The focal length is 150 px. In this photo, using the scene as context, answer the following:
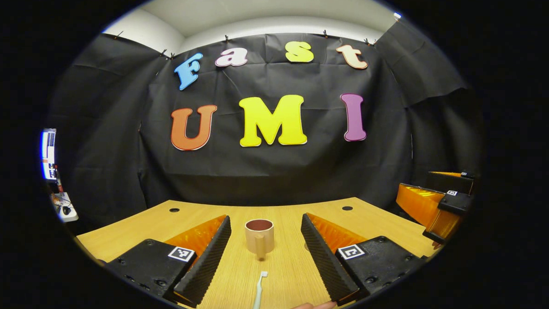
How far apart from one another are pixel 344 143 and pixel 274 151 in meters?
0.371

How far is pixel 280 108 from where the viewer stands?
0.714 meters

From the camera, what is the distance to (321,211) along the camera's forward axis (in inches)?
22.48

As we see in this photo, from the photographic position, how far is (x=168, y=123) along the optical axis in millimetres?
699

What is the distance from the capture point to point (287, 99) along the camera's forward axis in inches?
28.25

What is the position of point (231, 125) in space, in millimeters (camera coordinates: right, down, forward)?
(-219, -169, 714)

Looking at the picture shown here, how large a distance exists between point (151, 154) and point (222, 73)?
0.706 meters

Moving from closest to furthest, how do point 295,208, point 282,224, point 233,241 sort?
1. point 233,241
2. point 282,224
3. point 295,208

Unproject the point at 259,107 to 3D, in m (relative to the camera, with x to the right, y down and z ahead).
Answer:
(-0.075, -0.269, 0.713)

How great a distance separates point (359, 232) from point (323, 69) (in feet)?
3.141

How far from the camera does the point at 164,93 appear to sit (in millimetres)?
693

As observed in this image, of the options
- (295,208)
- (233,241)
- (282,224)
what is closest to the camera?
(233,241)

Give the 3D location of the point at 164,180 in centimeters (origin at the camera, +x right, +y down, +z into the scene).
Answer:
(-65.4, 17.2, 68.7)

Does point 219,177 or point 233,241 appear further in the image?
point 219,177

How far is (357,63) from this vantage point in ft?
2.343

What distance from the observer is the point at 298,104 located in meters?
0.719

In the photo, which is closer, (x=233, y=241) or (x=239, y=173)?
(x=233, y=241)

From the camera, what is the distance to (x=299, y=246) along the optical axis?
1.086 feet

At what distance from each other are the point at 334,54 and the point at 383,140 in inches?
29.12

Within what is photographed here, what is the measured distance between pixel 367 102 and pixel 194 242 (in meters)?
0.977

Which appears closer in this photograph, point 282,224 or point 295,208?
point 282,224

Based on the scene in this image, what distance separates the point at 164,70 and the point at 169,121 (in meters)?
0.528

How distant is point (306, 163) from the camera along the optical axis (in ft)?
2.300
